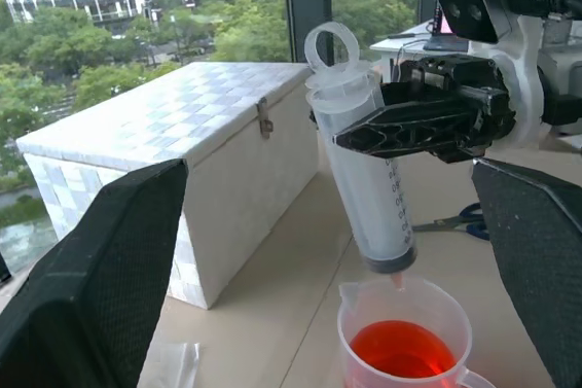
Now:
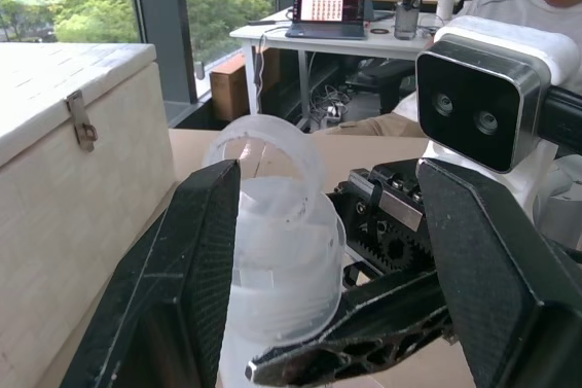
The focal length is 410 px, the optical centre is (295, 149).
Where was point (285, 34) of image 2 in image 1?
[423, 47]
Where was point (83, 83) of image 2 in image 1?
[266, 92]
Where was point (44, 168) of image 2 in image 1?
[243, 147]
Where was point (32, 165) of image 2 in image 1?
[237, 144]
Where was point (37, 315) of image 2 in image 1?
[230, 241]
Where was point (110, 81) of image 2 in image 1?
[283, 91]
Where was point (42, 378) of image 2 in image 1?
[229, 282]
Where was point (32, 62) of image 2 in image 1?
[231, 76]
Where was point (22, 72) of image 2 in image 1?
[226, 83]
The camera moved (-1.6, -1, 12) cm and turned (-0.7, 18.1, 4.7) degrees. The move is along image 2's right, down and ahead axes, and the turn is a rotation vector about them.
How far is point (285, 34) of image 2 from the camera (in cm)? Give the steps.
Match in image 1: (423, 47)
Lens distortion: small
Without the rotation = (423, 47) rotated by (0.7, -18.1, -4.7) degrees = (281, 42)
Disparity in y = 42 - 34 = 8 px, too small to triangulate
Depth ≈ 161.3 cm
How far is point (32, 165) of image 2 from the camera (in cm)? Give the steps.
Match in image 1: (237, 144)
Lens distortion: too large to triangulate
Depth ≈ 26.6 cm
